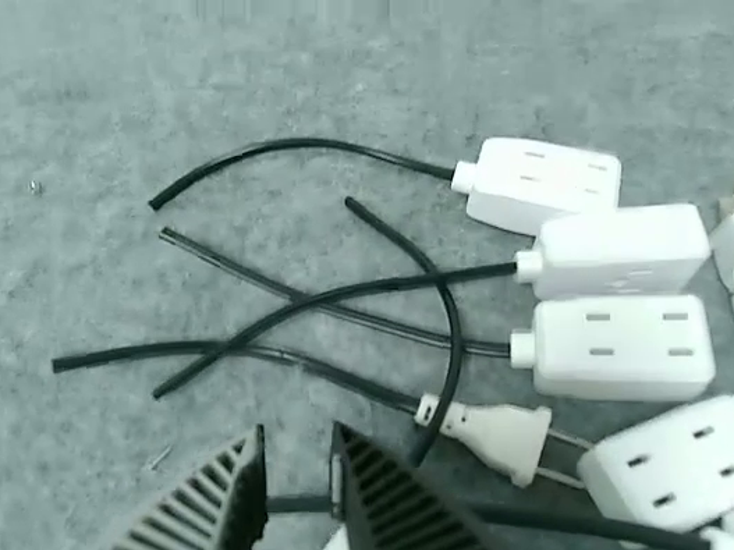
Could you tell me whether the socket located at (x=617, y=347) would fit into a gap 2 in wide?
yes
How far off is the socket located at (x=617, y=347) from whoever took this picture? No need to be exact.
0.17 m
